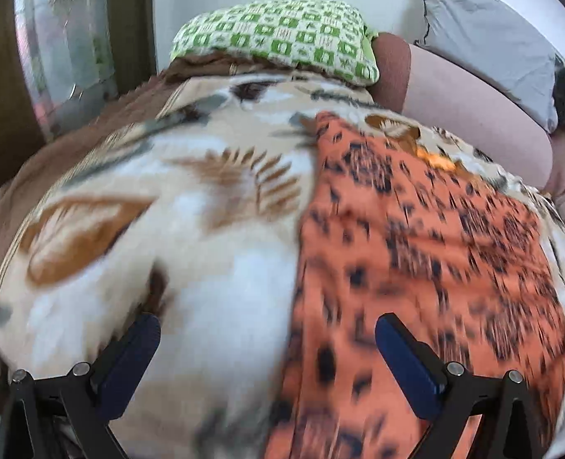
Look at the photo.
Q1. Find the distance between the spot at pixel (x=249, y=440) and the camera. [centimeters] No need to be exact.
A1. approx. 12 centimeters

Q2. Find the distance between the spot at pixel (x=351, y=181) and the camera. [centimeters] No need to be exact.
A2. approx. 25 centimeters

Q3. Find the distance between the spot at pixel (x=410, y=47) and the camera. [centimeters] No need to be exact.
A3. approx. 52 centimeters

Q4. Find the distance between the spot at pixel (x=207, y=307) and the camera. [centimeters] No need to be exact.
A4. approx. 17 centimeters

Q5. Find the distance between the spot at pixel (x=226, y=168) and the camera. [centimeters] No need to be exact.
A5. approx. 28 centimeters

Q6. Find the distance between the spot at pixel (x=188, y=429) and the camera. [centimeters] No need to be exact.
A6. approx. 12 centimeters

